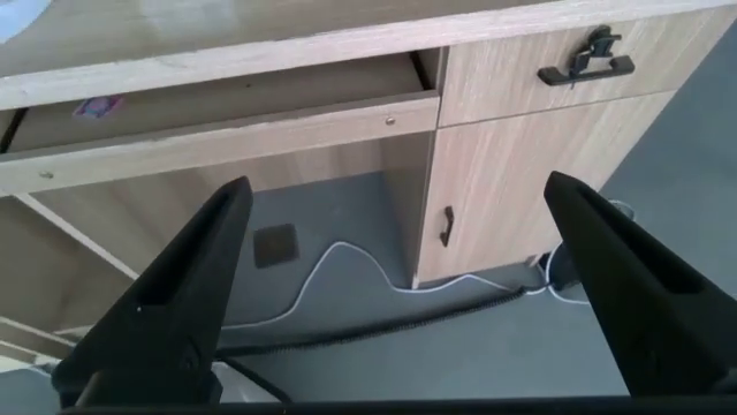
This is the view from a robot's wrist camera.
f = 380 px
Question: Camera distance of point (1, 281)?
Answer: 71.4 cm

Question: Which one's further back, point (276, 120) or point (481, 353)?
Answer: point (481, 353)

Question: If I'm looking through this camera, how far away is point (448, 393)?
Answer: 84.8 cm

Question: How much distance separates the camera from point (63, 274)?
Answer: 78.6 cm

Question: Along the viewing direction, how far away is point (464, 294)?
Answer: 92.4 cm

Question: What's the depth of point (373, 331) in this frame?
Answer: 88.2 cm

